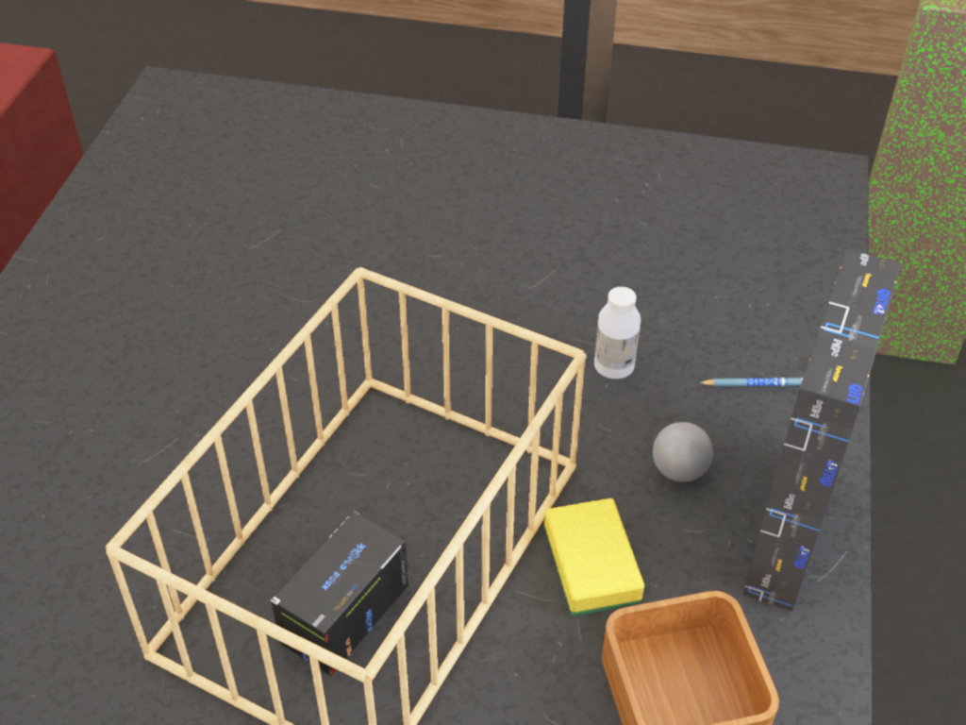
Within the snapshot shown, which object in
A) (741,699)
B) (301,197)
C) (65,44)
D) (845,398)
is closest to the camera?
(845,398)

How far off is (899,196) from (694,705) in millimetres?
1558

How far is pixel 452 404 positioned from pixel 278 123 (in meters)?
0.601

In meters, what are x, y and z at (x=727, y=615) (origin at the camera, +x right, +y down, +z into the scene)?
(0.234, 0.241, 1.205)

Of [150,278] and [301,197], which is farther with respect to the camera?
[301,197]

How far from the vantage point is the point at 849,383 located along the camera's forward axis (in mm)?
1044

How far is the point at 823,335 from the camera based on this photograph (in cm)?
108.3

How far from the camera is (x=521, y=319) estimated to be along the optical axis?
1.533 m

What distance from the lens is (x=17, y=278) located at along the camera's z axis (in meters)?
1.580

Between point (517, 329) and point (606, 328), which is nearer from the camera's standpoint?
point (517, 329)

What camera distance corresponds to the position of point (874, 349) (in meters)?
1.072

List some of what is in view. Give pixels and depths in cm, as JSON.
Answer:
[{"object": "sponge", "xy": [592, 557], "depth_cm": 125.5}]

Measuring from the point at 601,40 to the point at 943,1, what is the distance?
0.777 m

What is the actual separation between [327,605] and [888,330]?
186.6 centimetres

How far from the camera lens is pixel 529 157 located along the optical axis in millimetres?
1758

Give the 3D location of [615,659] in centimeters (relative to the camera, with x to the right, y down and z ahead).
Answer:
(12.1, 27.1, 115.0)

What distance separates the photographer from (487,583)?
3.984ft

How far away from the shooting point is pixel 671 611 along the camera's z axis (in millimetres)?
1198
